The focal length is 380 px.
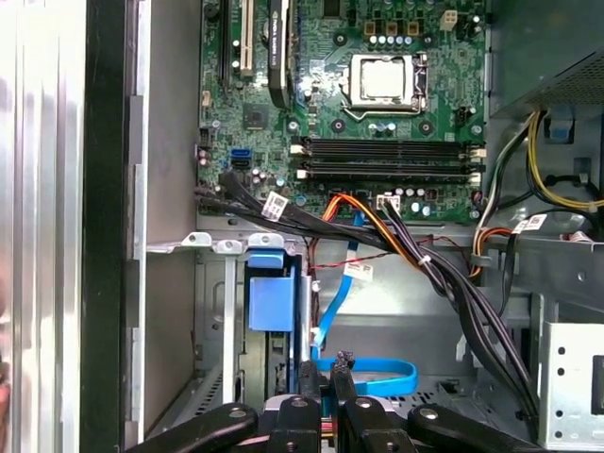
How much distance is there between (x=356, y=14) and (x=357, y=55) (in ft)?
0.119

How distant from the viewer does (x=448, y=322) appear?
1.111ft

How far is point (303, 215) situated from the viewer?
0.253m

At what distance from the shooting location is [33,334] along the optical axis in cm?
35.1

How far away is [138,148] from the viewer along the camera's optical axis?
17.1 cm

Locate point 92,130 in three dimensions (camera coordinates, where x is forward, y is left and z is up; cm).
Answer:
(16.6, 9.3, 4.5)

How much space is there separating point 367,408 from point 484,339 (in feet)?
0.479

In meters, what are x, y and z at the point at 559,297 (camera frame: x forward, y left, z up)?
(0.216, -0.151, -0.039)

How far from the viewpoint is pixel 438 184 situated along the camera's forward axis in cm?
31.7

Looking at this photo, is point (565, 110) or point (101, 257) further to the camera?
point (565, 110)

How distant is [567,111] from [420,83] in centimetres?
12.2

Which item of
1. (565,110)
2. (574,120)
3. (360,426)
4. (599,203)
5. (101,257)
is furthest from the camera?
(574,120)

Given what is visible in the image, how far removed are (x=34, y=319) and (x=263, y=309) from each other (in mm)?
292

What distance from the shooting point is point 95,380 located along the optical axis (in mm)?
168

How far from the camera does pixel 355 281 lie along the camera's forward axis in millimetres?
340

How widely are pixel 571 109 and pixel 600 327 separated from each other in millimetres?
205

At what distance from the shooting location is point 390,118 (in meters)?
0.318

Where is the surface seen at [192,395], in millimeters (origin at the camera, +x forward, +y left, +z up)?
(278, 81, -123)

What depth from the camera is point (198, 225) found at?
0.330 m

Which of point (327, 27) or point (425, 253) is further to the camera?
point (327, 27)

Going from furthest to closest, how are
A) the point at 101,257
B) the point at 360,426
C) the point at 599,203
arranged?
the point at 599,203 > the point at 101,257 > the point at 360,426

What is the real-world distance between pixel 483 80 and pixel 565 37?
89mm

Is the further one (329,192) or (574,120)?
(574,120)
